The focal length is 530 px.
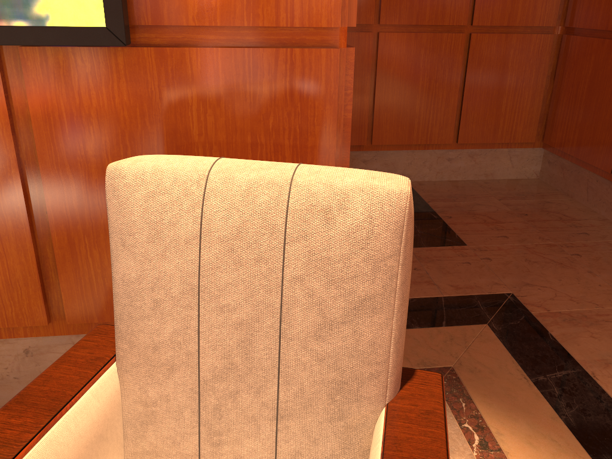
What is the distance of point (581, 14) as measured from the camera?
340cm

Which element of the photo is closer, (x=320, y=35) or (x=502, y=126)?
(x=320, y=35)

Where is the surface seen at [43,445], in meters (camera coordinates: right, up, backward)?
(-0.41, -0.37, -0.83)

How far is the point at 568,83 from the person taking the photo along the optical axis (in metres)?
3.56

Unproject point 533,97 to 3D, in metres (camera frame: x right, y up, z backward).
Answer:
(1.60, 0.78, -3.74)

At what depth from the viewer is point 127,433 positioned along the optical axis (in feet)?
3.41

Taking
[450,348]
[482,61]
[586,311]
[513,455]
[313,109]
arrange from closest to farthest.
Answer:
[313,109] < [513,455] < [450,348] < [586,311] < [482,61]

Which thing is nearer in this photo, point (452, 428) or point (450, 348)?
point (452, 428)

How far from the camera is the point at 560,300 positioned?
2.37m

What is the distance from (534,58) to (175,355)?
11.4ft

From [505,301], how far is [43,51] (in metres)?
2.03

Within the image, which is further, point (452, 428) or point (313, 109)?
point (452, 428)

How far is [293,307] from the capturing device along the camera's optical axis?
0.88m

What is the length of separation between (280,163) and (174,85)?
0.51 m

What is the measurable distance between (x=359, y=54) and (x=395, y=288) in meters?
2.84

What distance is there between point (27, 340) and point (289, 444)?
0.98 m

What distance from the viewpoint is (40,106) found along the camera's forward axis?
1.27 m

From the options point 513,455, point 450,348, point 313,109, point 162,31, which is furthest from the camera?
point 450,348

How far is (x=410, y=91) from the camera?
361cm

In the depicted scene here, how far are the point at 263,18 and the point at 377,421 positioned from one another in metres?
0.92

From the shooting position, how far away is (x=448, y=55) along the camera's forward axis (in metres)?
3.55

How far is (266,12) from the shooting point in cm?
126

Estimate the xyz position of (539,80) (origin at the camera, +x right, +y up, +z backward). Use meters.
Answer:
(1.63, 0.89, -3.69)
